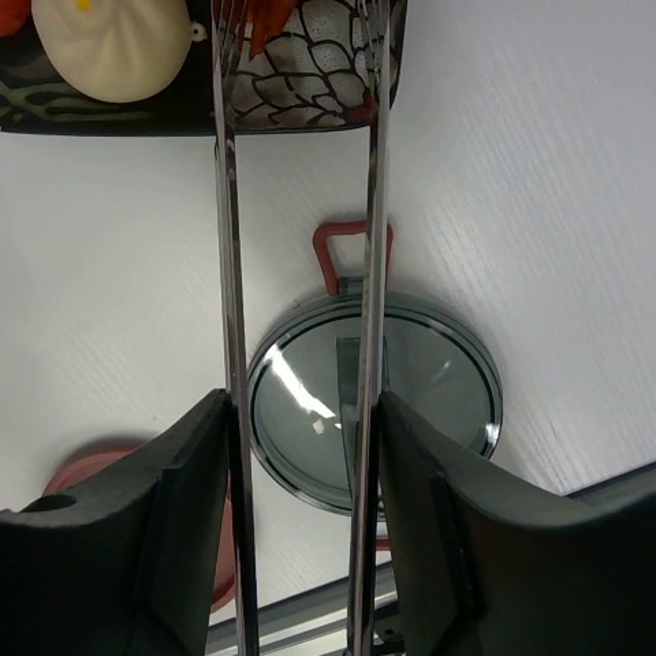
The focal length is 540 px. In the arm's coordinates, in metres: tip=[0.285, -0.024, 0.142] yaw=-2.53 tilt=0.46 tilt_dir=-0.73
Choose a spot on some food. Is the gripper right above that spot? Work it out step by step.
Food: pixel (119, 51)
Spot straight below the gripper: (333, 268)
Error right in the image ≈ -0.077 m
Error up in the image ≈ 0.094 m
Image right, in the arm's axes = (cos(yaw), sin(yaw)) = (cos(-2.53), sin(-2.53)) = (-0.819, -0.574)
Image up, in the arm's axes = (-sin(yaw), cos(yaw)) = (0.574, -0.819)
Move = error right × image right + error up × image up = -0.077 × (-0.819, -0.574) + 0.094 × (0.574, -0.819) = (0.117, -0.033) m
Target = tip + move = (0.285, -0.024) + (0.117, -0.033) = (0.402, -0.057) m
Distance to move = √(0.117² + (-0.033)²) = 0.122 m
Lined up (within 0.02 m)? 0.122 ≥ 0.02, so no
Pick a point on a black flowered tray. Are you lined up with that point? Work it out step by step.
Black flowered tray: pixel (305, 85)
Spot straight below the gripper: (333, 268)
Error right in the image ≈ -0.011 m
Error up in the image ≈ 0.081 m
Image right, in the arm's axes = (cos(yaw), sin(yaw)) = (cos(-2.53), sin(-2.53)) = (-0.819, -0.574)
Image up, in the arm's axes = (-sin(yaw), cos(yaw)) = (0.574, -0.819)
Move = error right × image right + error up × image up = -0.011 × (-0.819, -0.574) + 0.081 × (0.574, -0.819) = (0.056, -0.060) m
Target = tip + move = (0.285, -0.024) + (0.056, -0.060) = (0.341, -0.084) m
Distance to move = √(0.056² + (-0.060)²) = 0.082 m
Lined up (within 0.02 m)? 0.082 ≥ 0.02, so no
